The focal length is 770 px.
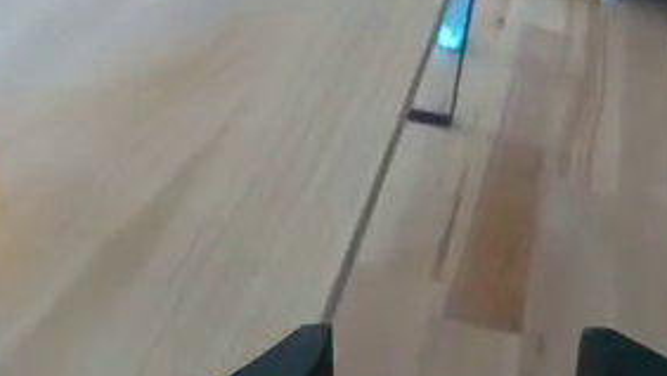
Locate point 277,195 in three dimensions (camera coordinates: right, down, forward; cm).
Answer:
(-1.5, 0.2, 21.8)

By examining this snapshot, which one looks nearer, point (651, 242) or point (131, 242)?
point (131, 242)

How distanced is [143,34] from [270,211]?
0.099 metres

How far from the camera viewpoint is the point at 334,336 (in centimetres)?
36.1

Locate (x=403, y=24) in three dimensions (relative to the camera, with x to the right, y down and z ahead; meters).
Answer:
(0.026, -0.060, 0.287)

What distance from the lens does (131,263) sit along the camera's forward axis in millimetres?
199

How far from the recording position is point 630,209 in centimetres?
42.6

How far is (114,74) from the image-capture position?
0.259 metres

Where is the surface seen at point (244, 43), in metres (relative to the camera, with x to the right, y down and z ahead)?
(-0.030, -0.050, 0.274)

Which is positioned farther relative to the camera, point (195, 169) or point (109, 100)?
point (109, 100)

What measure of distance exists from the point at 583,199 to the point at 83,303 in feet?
1.042

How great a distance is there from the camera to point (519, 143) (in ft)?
1.535

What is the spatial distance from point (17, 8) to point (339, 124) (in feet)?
0.429

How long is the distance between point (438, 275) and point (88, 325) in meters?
0.233

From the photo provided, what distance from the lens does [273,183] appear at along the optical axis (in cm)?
22.2

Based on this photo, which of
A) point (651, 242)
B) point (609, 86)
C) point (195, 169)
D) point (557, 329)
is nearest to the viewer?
point (195, 169)

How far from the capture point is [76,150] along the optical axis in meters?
0.231

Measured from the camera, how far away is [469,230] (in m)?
0.413

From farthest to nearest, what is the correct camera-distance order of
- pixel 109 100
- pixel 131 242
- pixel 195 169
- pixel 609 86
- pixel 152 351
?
pixel 609 86 > pixel 109 100 > pixel 195 169 > pixel 131 242 > pixel 152 351

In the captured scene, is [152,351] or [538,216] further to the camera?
[538,216]

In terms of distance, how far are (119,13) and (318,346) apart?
0.219m

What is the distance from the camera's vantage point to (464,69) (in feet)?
1.729

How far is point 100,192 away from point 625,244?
0.294 metres
